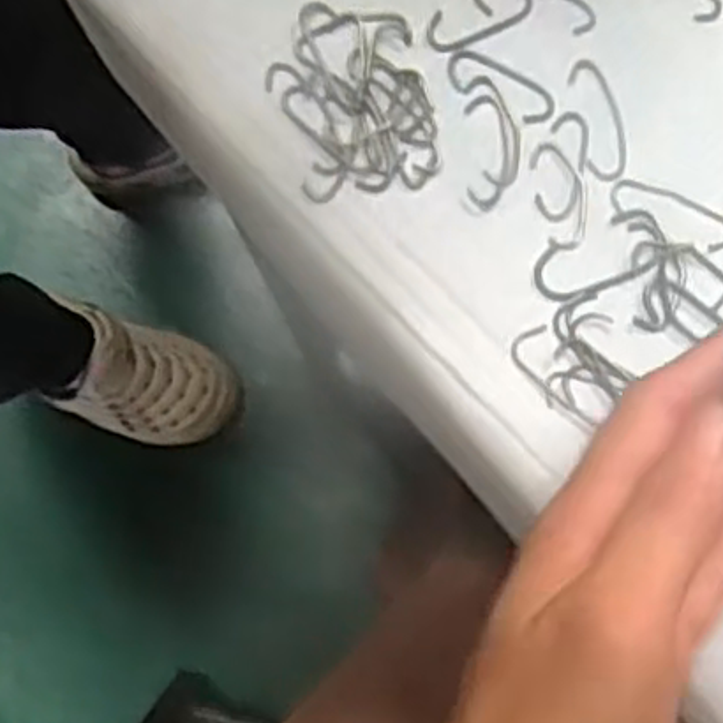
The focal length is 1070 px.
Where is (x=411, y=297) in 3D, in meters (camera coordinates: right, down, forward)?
(0.015, -0.018, 0.312)

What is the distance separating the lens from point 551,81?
12.59 inches

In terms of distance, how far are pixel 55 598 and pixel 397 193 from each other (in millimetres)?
873

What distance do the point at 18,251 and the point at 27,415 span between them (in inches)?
6.25

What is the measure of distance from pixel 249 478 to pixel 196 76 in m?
0.80

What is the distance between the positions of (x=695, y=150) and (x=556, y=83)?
0.05 m

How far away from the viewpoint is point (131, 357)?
103.4 centimetres

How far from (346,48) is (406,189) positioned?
0.04 m

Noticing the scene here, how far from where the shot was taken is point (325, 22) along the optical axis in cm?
32.2

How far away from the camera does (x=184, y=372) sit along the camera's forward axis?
1053 mm

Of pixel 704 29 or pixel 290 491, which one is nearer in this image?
pixel 704 29

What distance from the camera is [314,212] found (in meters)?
0.32

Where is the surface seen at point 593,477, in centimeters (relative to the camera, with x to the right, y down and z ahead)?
(5.1, 2.6, 23.3)

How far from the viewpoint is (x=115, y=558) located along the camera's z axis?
1.09 m

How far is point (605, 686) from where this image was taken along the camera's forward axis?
190 mm

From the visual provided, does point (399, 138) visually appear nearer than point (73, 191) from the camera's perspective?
Yes

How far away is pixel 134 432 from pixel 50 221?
0.23m

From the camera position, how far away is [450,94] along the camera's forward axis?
0.32 meters

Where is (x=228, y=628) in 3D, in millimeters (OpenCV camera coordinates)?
(-130, 267, 1090)

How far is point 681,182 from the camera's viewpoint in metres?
0.32
